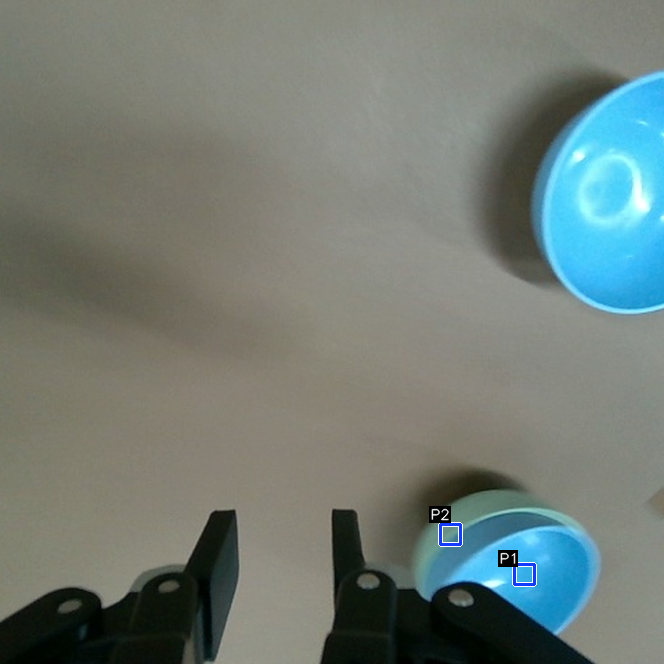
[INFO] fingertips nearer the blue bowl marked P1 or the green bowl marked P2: The green bowl.
